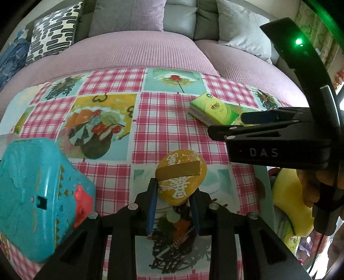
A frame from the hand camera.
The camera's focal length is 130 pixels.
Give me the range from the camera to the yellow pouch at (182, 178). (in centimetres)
I'd estimate 10.1 centimetres.
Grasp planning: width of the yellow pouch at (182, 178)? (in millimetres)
I'd estimate 48 millimetres.
